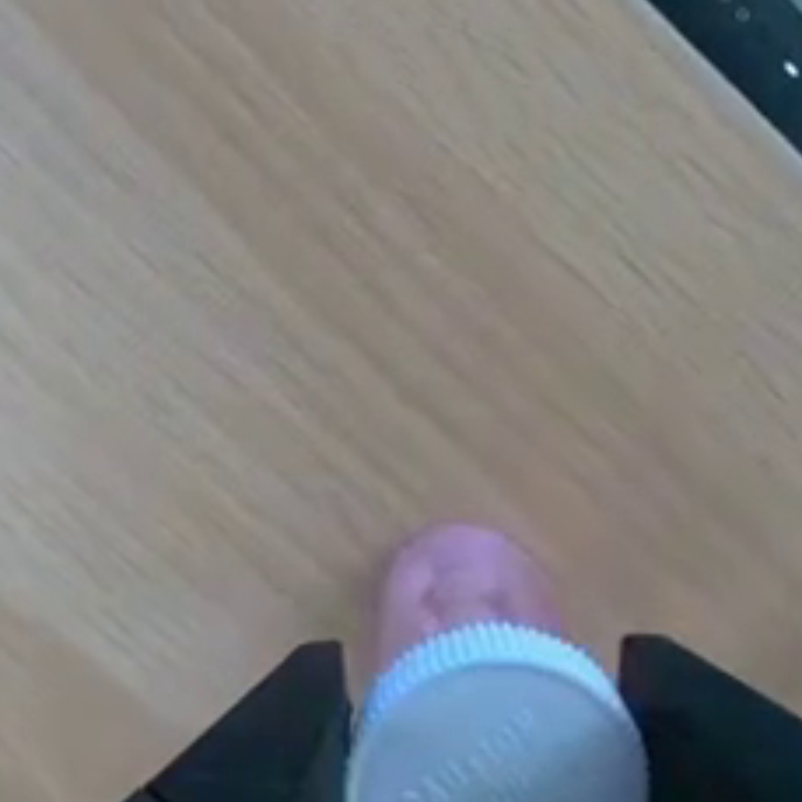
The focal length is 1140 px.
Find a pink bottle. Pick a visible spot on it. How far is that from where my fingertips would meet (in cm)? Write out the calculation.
Where the fingertips would meet: pixel (496, 686), depth ~ 10.9 cm
Pink bottle: pixel (478, 751), depth ~ 9.4 cm
Ahead = object depth - fingertip depth = 9.4 - 10.9 = -1.5 cm
Right of the fingertips ~ -0.3 cm
Down from the fingertips ~ 0.3 cm
Distance = sqrt(ahead**2 + right**2 + down**2) = sqrt((-1.5)**2 + (-0.3)**2 + 0.3**2) = 1.6 cm
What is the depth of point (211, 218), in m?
0.150
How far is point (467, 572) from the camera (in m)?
0.147
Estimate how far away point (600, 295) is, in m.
0.153
